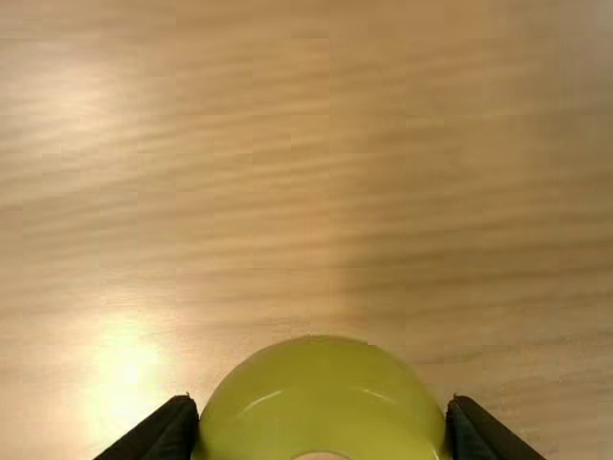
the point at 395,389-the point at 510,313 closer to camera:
point at 395,389
